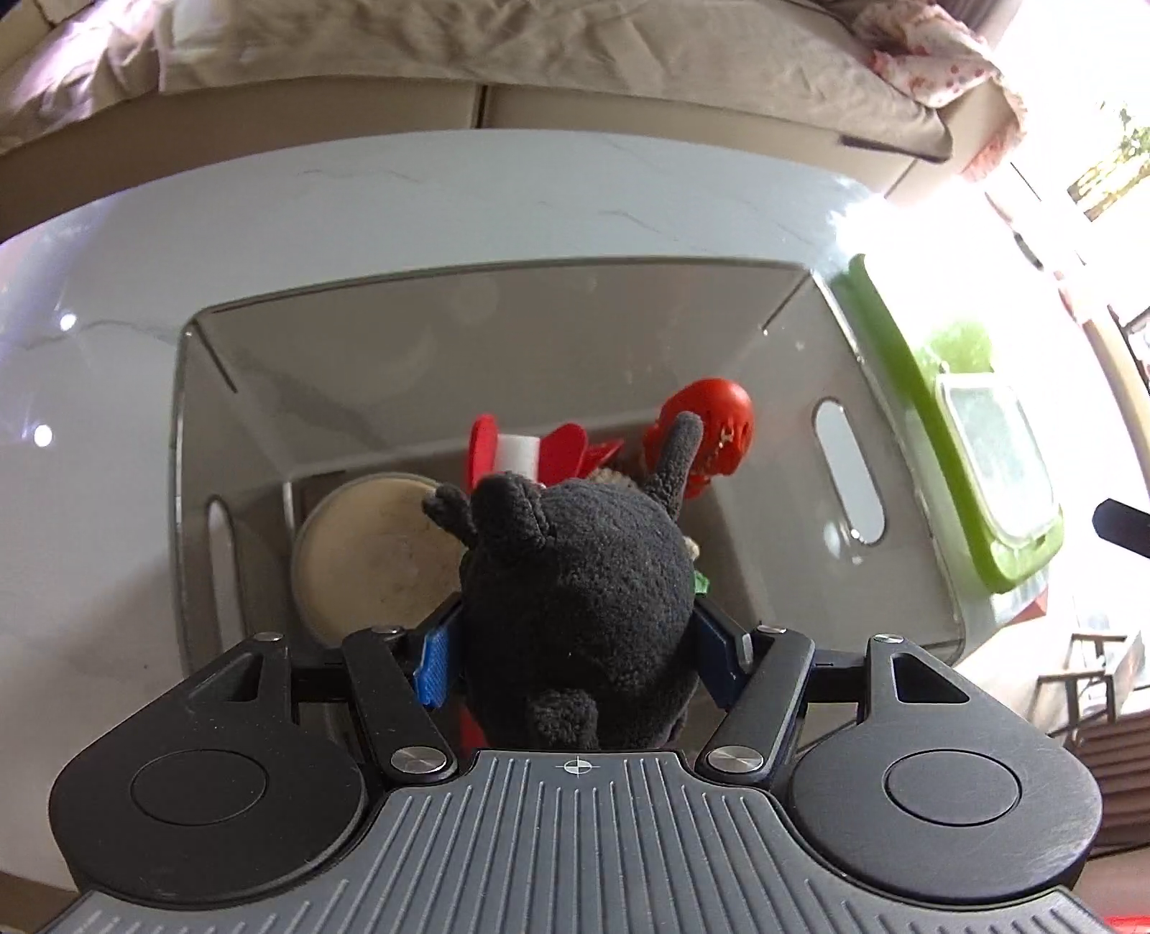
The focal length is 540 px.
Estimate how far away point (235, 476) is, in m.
0.20
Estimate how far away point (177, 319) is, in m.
0.30
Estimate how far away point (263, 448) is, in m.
0.24
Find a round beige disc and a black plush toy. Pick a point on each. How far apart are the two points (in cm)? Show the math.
Round beige disc: pixel (367, 554), depth: about 24.0 cm
Black plush toy: pixel (576, 590), depth: about 11.1 cm
Offset in the image plane: about 10.0 cm
Depth offset = 24.0 - 11.1 = 12.9 cm
Total distance = sqrt(offset in the image plane^2 + depth offset^2) = sqrt(10.0^2 + 12.9^2) = 16.3 cm
